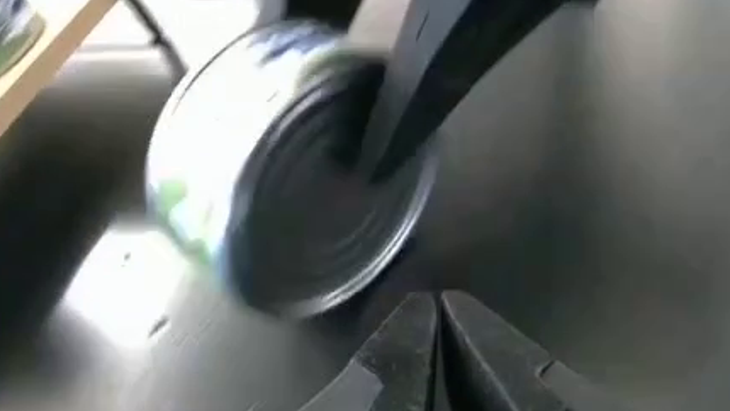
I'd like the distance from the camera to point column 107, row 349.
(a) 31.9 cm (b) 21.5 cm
(b) 21.5 cm
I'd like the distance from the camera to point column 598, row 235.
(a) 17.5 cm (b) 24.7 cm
(a) 17.5 cm
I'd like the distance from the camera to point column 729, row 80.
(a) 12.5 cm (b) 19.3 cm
(b) 19.3 cm
